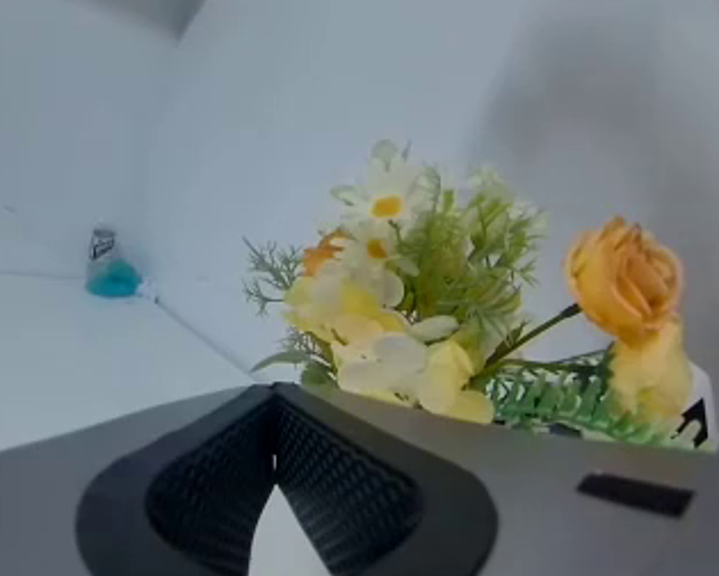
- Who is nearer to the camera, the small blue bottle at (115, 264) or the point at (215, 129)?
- the point at (215, 129)
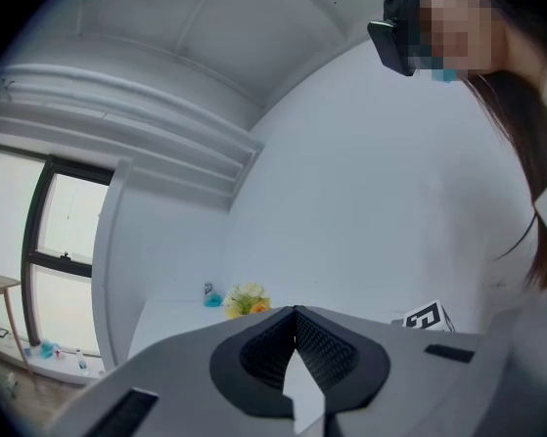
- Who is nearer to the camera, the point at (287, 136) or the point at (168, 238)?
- the point at (287, 136)
